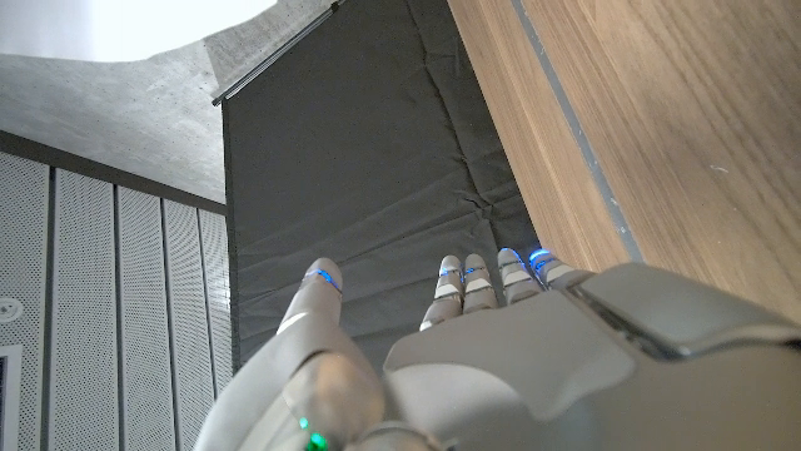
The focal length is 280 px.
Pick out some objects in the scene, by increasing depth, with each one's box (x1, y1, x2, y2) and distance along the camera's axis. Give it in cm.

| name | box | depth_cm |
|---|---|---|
| wooden panel | [449, 0, 627, 271] | 32.9 |
| black fabric screen | [223, 0, 537, 368] | 76.7 |
| white framed panel | [49, 170, 119, 451] | 97.3 |
| white framed panel | [118, 187, 175, 451] | 113.5 |
| white framed panel | [164, 200, 214, 451] | 133.6 |
| white framed panel | [199, 210, 233, 393] | 167.6 |

